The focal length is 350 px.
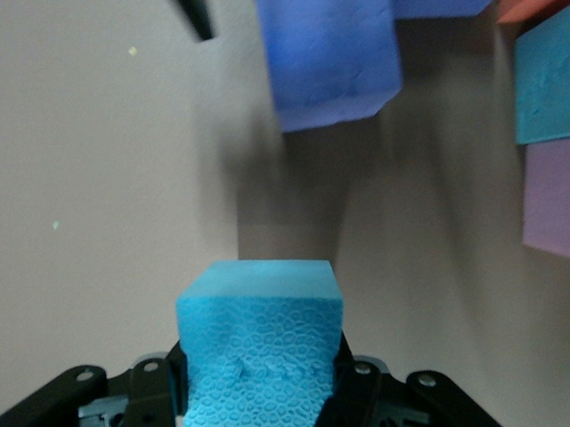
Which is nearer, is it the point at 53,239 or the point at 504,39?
the point at 504,39

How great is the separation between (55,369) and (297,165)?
0.213 m

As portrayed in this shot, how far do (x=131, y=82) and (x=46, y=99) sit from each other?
5.5 cm

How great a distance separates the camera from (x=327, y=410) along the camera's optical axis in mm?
87

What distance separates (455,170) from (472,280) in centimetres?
7.1

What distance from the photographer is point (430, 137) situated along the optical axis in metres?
0.209

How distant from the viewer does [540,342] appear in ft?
0.730

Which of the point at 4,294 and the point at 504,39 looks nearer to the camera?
the point at 504,39

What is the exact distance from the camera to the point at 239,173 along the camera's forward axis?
215 mm

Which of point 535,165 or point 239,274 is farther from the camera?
point 535,165

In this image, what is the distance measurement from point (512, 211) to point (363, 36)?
14.6cm

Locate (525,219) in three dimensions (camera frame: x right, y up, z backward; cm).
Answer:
(14.7, -0.1, -21.2)

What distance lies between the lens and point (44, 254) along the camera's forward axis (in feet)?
0.734

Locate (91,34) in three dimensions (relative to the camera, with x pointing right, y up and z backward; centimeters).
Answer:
(-11.9, 11.1, -20.8)

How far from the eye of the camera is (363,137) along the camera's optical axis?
0.691ft

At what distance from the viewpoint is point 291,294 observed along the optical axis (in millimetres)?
120

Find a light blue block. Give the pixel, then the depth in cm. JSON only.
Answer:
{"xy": [257, 346], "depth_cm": 11.9}

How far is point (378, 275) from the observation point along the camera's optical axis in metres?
0.220
